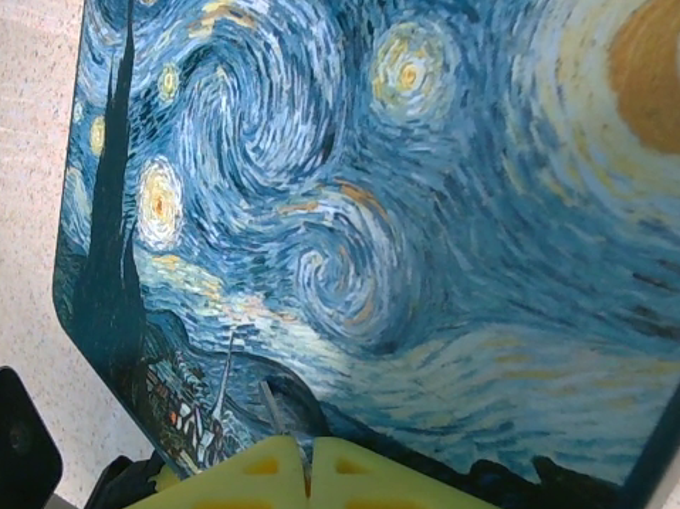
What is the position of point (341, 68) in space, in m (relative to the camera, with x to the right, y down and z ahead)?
(0.000, -0.030, 0.089)

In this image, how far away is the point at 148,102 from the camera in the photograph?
0.434 ft

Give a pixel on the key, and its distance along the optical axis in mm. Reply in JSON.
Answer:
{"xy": [274, 411], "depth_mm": 105}

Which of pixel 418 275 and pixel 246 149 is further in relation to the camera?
pixel 246 149

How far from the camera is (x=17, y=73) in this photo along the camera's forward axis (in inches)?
16.66

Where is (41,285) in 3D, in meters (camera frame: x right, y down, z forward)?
(-0.223, 0.023, 0.400)

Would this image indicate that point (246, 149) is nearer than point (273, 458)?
No

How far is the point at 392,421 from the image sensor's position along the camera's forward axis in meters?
0.085

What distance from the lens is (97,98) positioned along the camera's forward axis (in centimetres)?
15.2

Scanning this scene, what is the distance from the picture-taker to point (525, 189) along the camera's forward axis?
0.071 meters

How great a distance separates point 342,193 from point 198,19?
57 millimetres

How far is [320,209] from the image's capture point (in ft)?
0.308

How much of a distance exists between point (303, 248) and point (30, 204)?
15.42 inches

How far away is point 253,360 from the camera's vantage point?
109mm

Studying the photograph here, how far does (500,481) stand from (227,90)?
0.278 feet

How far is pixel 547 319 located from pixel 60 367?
0.389 m

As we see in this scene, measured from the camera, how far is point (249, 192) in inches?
4.21

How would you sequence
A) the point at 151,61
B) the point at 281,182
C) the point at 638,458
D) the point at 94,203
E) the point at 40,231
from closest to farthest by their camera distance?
1. the point at 638,458
2. the point at 281,182
3. the point at 151,61
4. the point at 94,203
5. the point at 40,231
